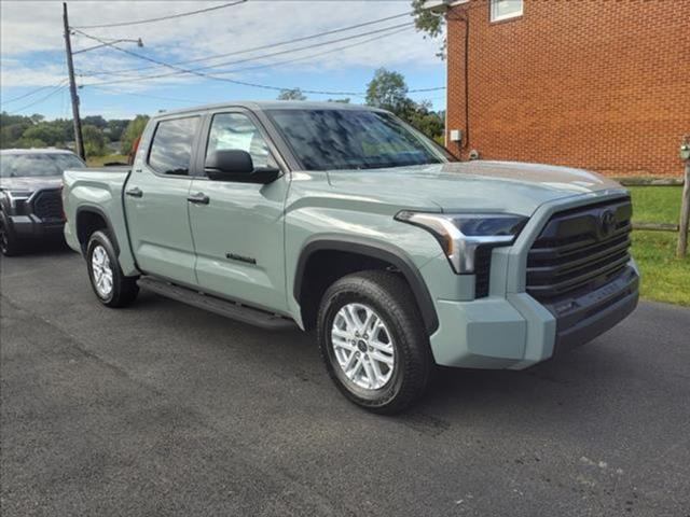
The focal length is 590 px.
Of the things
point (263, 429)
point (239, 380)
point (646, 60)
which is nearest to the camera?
point (263, 429)

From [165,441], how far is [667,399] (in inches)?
115

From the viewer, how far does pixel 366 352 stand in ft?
11.3

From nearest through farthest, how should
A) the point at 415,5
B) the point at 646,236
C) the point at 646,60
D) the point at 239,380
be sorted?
1. the point at 239,380
2. the point at 646,236
3. the point at 646,60
4. the point at 415,5

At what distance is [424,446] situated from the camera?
3082 mm

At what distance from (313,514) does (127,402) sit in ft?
5.71

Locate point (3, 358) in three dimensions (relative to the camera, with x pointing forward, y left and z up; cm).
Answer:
(468, 270, -79)

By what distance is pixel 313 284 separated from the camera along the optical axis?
3.76 m

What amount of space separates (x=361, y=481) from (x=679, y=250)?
5.54m

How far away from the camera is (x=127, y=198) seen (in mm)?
5324

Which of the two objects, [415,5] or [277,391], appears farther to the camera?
[415,5]

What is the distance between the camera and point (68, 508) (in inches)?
104

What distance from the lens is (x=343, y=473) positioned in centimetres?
286

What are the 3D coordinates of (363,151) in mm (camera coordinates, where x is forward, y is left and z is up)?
(4145, -133, 753)

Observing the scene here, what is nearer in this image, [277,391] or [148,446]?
[148,446]

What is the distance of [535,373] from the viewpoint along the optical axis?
3943 mm

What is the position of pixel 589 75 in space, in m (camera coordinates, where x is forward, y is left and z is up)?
(14.94, -6.18, 4.63)

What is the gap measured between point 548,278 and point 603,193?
75 cm

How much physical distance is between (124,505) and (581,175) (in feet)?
10.2

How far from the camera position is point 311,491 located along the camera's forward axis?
2721 mm

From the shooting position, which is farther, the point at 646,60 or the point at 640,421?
the point at 646,60

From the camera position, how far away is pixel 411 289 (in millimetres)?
3166

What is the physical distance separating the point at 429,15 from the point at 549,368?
2672cm
